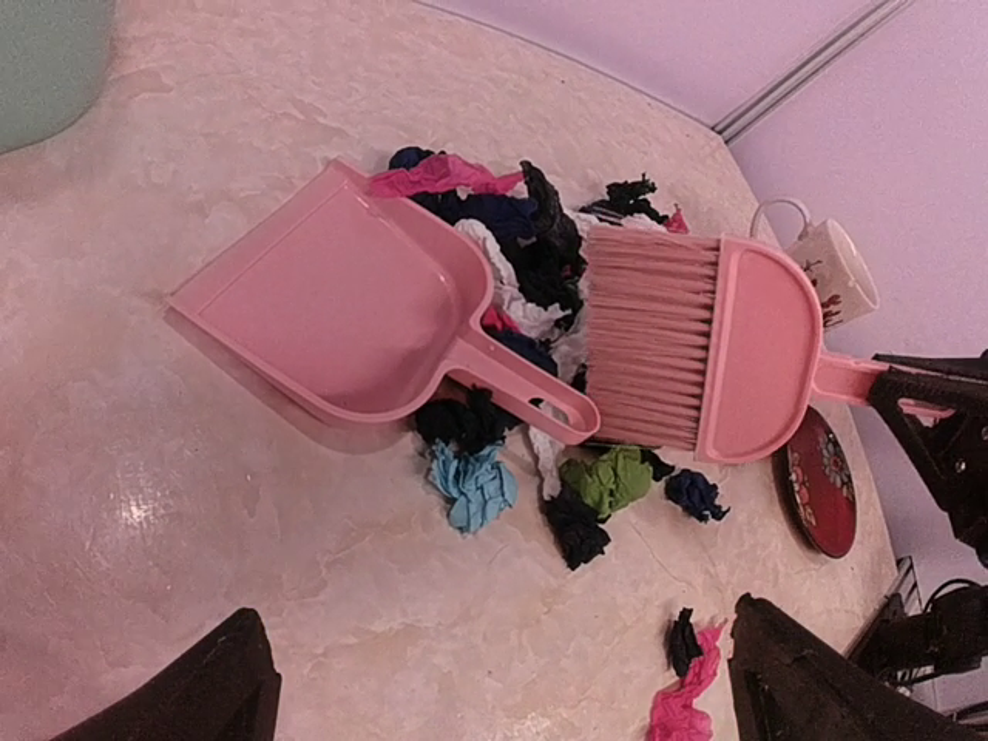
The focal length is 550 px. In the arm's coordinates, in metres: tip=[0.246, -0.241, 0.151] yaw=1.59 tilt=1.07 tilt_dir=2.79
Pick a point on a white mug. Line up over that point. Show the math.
White mug: pixel (822, 250)
Going straight down, the gripper lands at: (312, 636)
Error right in the picture ≈ 0.341 m
Error up in the picture ≈ 0.274 m
Picture right, in the arm's axes = (cos(yaw), sin(yaw)) = (cos(1.59), sin(1.59)) = (-0.019, 1.000)
Picture up, in the arm's axes = (-sin(yaw), cos(yaw)) = (-1.000, -0.019)
Move = error right × picture right + error up × picture up = 0.341 × (-0.019, 1.000) + 0.274 × (-1.000, -0.019) = (-0.280, 0.336) m
Goal = tip + move = (0.246, -0.241) + (-0.280, 0.336) = (-0.034, 0.095) m
Length of the move = √((-0.280)² + 0.336²) = 0.437 m
Already lined up (within 0.02 m)? 0.437 ≥ 0.02, so no
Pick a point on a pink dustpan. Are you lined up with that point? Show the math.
Pink dustpan: pixel (351, 297)
Going straight down, the gripper lands at: (312, 636)
Error right in the picture ≈ 0.002 m
Error up in the picture ≈ 0.169 m
Picture right, in the arm's axes = (cos(yaw), sin(yaw)) = (cos(1.59), sin(1.59)) = (-0.019, 1.000)
Picture up, in the arm's axes = (-sin(yaw), cos(yaw)) = (-1.000, -0.019)
Move = error right × picture right + error up × picture up = 0.002 × (-0.019, 1.000) + 0.169 × (-1.000, -0.019) = (-0.169, -0.001) m
Goal = tip + move = (0.246, -0.241) + (-0.169, -0.001) = (0.077, -0.242) m
Length of the move = √((-0.169)² + (-0.001)²) = 0.169 m
Lined up (within 0.02 m)? 0.169 ≥ 0.02, so no
